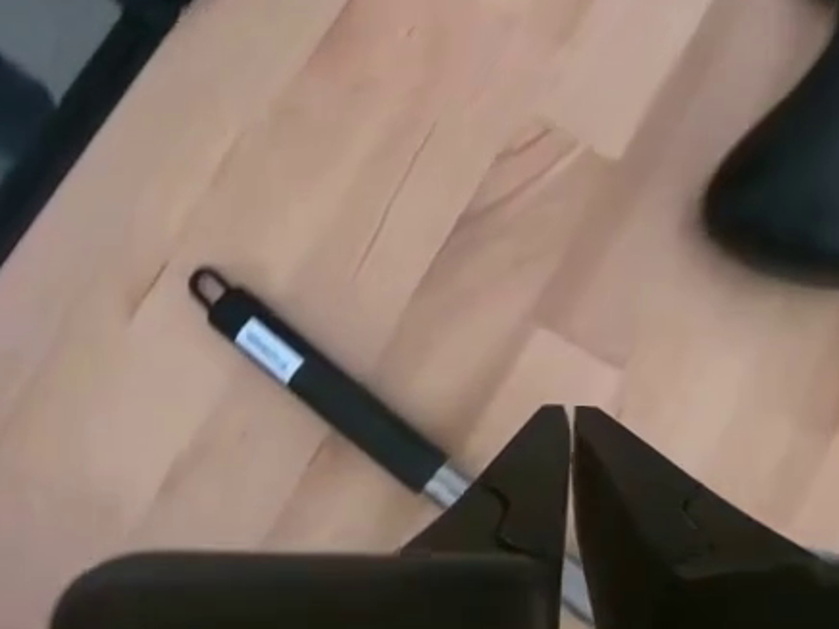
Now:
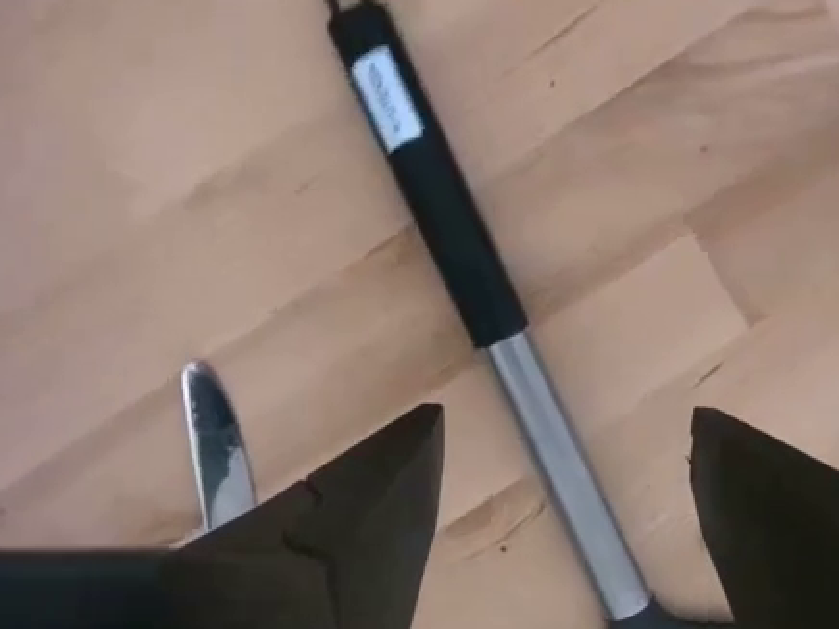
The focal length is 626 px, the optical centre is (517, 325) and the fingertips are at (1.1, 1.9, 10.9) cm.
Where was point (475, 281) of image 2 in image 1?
[394, 449]
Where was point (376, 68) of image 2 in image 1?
[251, 333]
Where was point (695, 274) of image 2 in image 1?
[560, 353]
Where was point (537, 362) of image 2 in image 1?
[467, 480]
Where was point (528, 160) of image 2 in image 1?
[395, 336]
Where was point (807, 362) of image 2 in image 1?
[682, 374]
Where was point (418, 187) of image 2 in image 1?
[320, 401]
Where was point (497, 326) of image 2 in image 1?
[423, 472]
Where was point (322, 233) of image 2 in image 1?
[268, 465]
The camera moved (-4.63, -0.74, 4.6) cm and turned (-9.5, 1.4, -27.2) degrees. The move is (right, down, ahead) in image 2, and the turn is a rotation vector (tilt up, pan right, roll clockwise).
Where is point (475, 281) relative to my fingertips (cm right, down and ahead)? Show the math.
Match in image 1: (394, 449)
Lens distortion: small
With the camera's turn undone = (394, 449) rotated by (9.5, -1.4, 27.2) degrees = (361, 275)
Disparity in x = 361 - 475 = -114 px
Pixels from centre = 361 - 517 = -156 px
Depth = (focal length * move right - pixels from centre * move ahead) / disparity = (626 * (-4.63) - (-156) * 4.6) / (-114) = (-2898.38 - (-717.6)) / (-114) = -2180.78 / (-114) = 19.1 cm
Right of the camera = (x - centre x) * depth / focal length = (475 - 517) * 19.1 / 626 = -1.3 cm
Down from the camera = (y - centre y) * depth / focal length = (281 - 325) * 19.1 / 626 = -1.3 cm
From the fingertips = (right, down, depth) - fingertips = (-1.3, -1.3, 19.1) - (1.1, 1.9, 10.9) = (-2.4, -3.2, 8.2) cm
Would closing now pinch that exact spot? no
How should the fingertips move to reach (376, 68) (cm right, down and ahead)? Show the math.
Match in image 1: (251, 333)
Lens distortion: small
With the camera's turn undone = (251, 333) rotated by (9.5, -1.4, 27.2) degrees = (277, 100)
Disparity in x = 277 - 376 = -99 px
Pixels from centre = 277 - 517 = -240 px
Depth = (focal length * move right - pixels from centre * move ahead) / disparity = (626 * (-4.63) - (-240) * 4.6) / (-99) = (-2898.38 - (-1104)) / (-99) = -1794.38 / (-99) = 18.1 cm
Right of the camera = (x - centre x) * depth / focal length = (376 - 517) * 18.1 / 626 = -4.1 cm
Down from the camera = (y - centre y) * depth / focal length = (68 - 325) * 18.1 / 626 = -7.4 cm
From the fingertips = (right, down, depth) - fingertips = (-4.1, -7.4, 18.1) - (1.1, 1.9, 10.9) = (-5.2, -9.3, 7.2) cm
Would closing now pinch that exact spot? no
